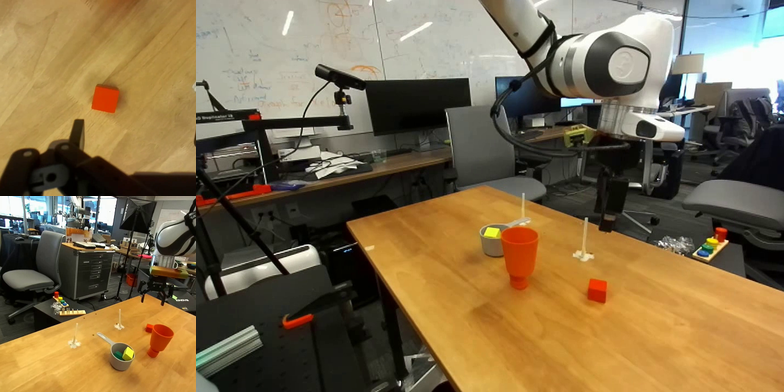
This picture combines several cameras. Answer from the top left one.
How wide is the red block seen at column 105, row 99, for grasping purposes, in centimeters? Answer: 3.4 centimeters
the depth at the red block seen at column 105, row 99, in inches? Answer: 11.0 inches
